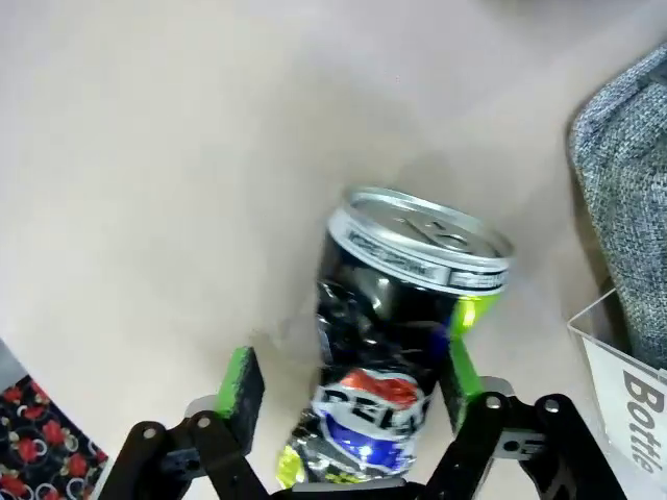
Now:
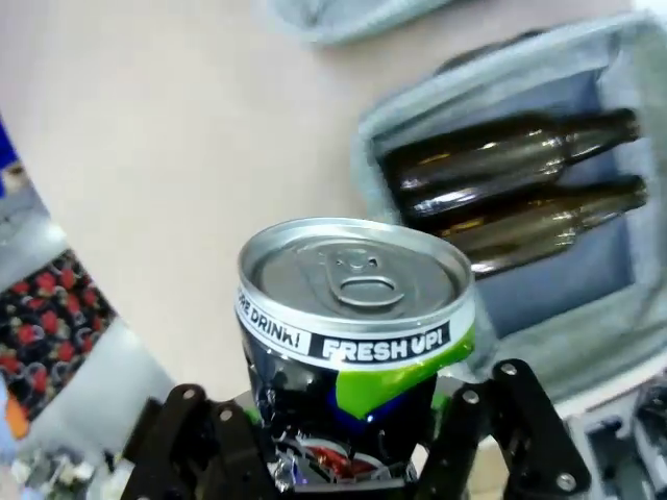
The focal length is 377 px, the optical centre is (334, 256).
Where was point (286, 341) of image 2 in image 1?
moved
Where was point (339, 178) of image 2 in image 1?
[541, 243]
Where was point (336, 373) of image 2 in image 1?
moved
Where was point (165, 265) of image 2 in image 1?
hidden
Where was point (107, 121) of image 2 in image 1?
[47, 176]
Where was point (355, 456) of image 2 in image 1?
moved
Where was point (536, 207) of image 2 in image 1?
out of view
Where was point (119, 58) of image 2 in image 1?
[57, 52]
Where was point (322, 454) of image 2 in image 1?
moved
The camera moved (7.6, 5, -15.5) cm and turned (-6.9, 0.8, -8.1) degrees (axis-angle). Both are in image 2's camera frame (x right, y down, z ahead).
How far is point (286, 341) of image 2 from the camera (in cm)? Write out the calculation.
Same point in image 1: it moved, so can't triangulate
Depth: about 8.7 cm
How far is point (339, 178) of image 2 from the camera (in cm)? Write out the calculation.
Same point in image 1: (541, 243)
Lens distortion: too large to triangulate
Depth: about 28.8 cm
